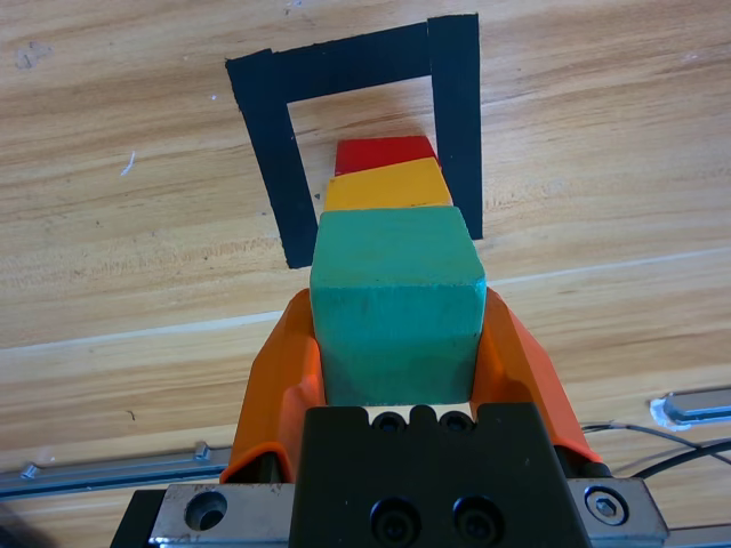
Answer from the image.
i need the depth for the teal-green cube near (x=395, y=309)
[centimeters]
10.7
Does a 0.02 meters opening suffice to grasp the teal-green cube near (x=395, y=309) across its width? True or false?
false
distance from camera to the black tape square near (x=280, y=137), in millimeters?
200
